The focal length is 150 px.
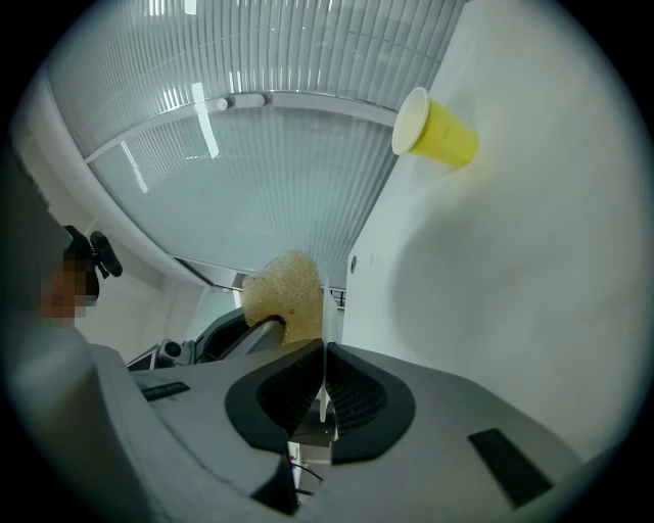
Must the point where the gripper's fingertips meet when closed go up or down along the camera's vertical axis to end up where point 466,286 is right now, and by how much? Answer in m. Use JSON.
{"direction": "up", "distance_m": 0.028}

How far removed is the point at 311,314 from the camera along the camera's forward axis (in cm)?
13.0

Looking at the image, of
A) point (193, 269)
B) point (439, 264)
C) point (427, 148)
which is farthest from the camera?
point (193, 269)

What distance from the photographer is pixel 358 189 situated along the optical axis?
0.461 meters

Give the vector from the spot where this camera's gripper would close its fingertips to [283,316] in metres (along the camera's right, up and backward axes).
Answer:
(-0.031, 0.006, -0.018)

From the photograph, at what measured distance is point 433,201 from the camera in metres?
0.178

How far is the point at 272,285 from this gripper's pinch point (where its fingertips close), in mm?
53

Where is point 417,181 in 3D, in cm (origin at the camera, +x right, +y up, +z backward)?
(14.8, 13.2, -21.8)

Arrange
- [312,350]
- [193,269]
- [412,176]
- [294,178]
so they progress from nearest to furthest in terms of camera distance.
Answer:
[312,350] < [412,176] < [294,178] < [193,269]

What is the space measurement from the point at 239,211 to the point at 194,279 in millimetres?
1910

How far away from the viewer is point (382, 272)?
1.034 ft

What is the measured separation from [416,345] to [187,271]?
221.6 cm

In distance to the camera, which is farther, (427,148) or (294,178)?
(294,178)

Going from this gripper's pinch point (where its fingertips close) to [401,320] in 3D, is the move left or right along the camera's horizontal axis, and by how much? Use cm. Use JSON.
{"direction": "right", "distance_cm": 12.0}

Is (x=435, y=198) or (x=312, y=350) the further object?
(x=435, y=198)

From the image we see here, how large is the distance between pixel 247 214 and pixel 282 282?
1.994 feet

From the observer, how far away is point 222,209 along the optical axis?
0.585 metres

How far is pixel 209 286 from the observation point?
1.909 metres

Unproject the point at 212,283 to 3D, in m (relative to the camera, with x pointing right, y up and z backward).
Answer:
(-1.692, -0.333, -1.921)

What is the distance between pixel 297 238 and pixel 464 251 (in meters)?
0.665

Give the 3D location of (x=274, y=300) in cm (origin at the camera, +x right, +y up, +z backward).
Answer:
(-4.5, -3.3, -12.2)

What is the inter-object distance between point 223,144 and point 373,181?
47.1 cm

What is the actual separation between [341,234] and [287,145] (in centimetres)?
40.1

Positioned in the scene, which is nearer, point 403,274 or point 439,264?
point 439,264

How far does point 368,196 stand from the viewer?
0.476m

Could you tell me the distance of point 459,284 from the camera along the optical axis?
12.8 cm

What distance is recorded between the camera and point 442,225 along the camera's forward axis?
160mm
